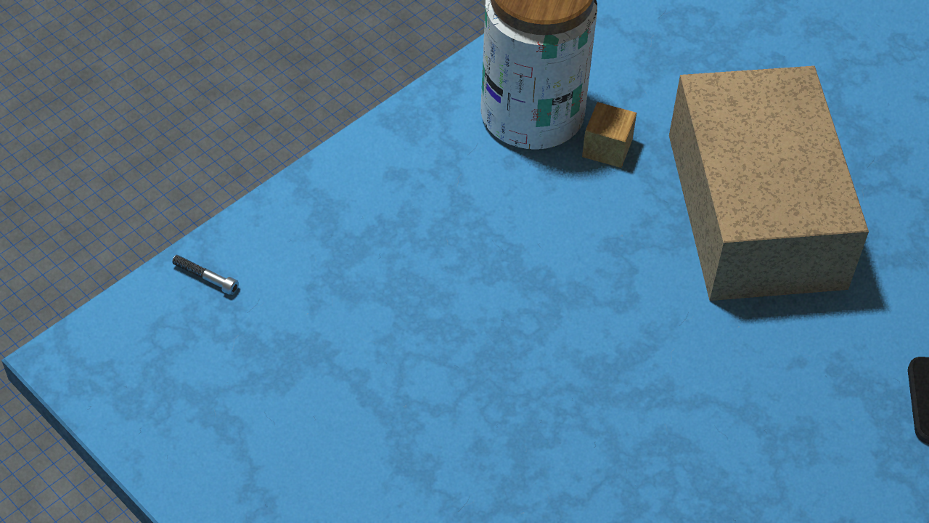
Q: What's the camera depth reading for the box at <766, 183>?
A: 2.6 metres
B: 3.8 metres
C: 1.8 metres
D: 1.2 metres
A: D
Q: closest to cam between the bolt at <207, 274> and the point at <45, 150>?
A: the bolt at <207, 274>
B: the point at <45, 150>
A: A
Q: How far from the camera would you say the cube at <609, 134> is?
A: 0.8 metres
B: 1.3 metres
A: B
